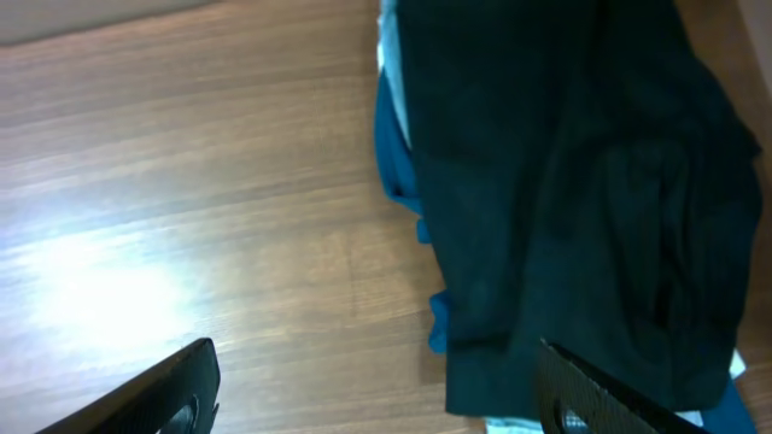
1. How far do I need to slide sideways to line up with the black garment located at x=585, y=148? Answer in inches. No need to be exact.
right by 6
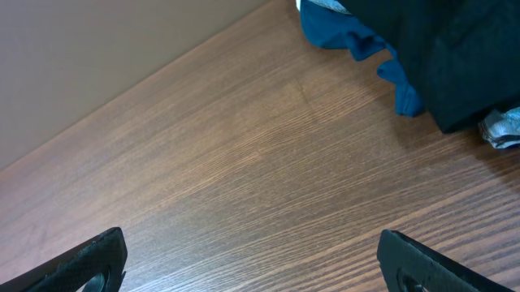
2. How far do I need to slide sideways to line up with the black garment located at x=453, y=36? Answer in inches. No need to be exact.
right by 6
